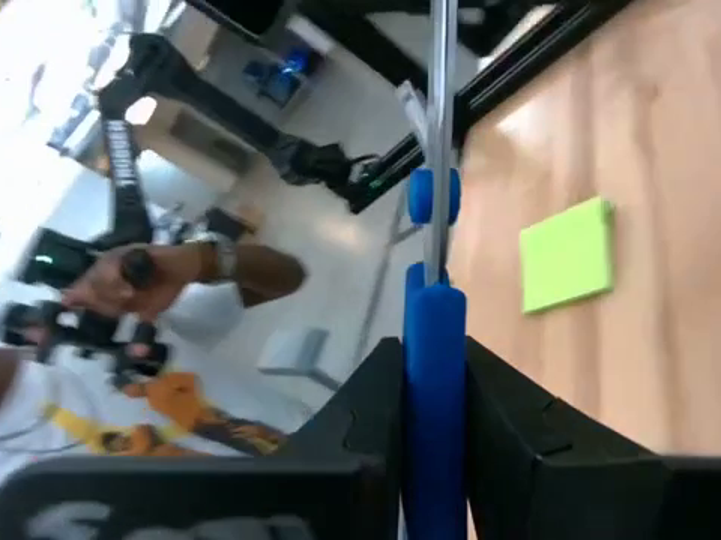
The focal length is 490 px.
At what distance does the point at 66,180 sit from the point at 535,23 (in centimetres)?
387.3

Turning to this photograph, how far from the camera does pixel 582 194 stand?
0.403 meters

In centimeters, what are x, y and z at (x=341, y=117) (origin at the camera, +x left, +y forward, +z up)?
(16.3, 432.7, 135.6)

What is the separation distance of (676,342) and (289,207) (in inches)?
201.24

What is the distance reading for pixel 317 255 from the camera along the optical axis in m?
3.805

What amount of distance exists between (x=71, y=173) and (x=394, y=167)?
3.654 m

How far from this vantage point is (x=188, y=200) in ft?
16.044

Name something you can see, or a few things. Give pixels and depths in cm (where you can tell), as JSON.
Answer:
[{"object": "blue-handled scissors", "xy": [430, 324], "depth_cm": 8.6}, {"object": "person", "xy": [171, 275]}]

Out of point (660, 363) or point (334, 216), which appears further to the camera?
point (334, 216)

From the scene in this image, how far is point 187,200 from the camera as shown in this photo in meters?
4.879

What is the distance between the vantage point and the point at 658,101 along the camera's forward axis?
1.244 feet

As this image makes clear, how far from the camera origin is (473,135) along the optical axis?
631 mm

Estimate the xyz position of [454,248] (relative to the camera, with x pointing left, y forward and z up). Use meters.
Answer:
(-0.104, 0.535, 0.024)

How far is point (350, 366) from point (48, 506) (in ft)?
8.182

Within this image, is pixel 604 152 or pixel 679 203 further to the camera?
pixel 604 152

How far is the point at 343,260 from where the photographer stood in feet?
10.854

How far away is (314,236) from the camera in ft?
13.621

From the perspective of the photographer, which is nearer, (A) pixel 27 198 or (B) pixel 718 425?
(B) pixel 718 425
